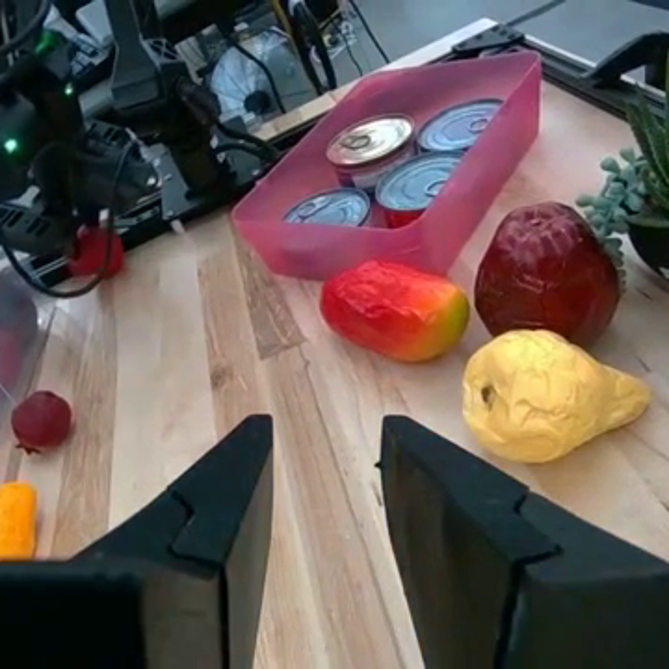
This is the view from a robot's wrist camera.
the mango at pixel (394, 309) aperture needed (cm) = 6
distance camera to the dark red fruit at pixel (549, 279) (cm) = 33
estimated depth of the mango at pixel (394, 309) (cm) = 38
